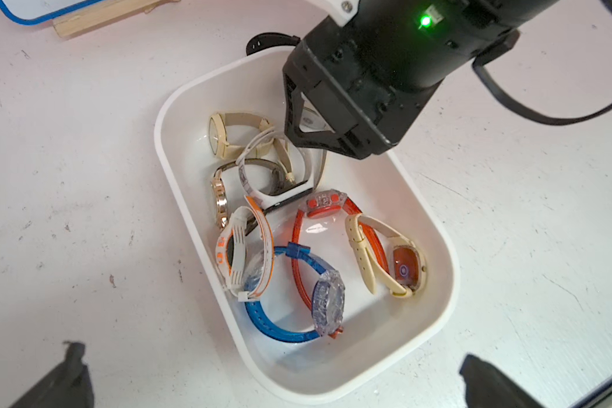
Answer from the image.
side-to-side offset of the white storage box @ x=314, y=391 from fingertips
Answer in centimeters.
Right by 2.7 centimeters.
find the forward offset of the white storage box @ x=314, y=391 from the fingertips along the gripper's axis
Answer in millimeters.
95 millimeters.
